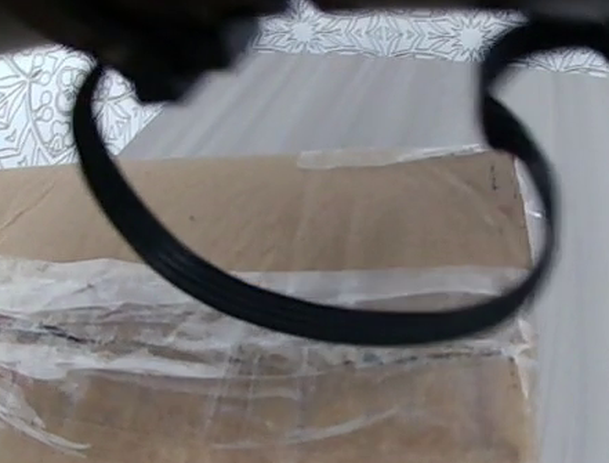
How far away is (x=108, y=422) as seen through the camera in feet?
0.39

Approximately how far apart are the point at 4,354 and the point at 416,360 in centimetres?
10.4

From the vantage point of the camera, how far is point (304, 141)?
19.66 inches

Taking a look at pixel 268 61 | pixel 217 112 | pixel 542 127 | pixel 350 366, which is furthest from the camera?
pixel 268 61

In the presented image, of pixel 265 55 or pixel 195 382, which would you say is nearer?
pixel 195 382

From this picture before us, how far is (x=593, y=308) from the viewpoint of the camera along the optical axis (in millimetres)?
317

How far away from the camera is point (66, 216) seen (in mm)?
172

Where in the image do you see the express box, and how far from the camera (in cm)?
[200,447], 11.2 cm

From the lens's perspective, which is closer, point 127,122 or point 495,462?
point 495,462

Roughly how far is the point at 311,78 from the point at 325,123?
10.3 centimetres

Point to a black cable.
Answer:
[298, 310]

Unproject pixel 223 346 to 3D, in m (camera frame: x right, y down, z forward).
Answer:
(-0.019, 0.026, 0.131)

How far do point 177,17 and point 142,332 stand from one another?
98 mm

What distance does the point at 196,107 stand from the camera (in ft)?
1.91

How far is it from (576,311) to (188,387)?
0.885 feet

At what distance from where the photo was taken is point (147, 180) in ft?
0.60

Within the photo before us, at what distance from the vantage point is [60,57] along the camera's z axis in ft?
1.55

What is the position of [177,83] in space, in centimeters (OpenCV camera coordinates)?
(-1.5, -1.7, 6.5)

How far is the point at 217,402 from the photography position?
12.0 centimetres
